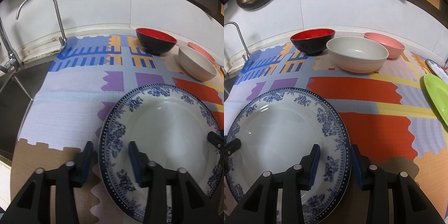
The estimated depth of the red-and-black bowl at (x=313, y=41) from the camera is 0.191 metres.
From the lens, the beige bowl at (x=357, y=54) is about 0.228 metres away.
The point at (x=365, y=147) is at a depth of 0.123 metres.
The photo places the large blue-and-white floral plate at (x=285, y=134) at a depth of 0.132 metres.
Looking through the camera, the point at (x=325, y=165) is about 0.104 metres away.
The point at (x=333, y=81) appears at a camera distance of 0.189 metres.
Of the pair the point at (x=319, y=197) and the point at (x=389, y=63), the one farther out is the point at (x=389, y=63).
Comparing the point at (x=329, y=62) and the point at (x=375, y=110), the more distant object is the point at (x=329, y=62).
